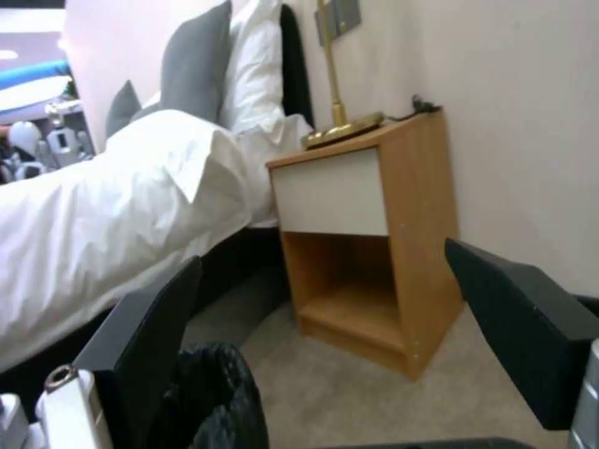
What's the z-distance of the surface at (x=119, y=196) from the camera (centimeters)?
Maybe 68 cm.

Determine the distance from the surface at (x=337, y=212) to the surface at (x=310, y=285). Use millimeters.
319 mm or so.

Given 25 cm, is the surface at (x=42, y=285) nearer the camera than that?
No

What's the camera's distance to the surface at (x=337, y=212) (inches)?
That's 29 in.

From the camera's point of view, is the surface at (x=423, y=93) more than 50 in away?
No

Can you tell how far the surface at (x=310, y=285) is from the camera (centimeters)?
It's roughly 101 cm from the lens.

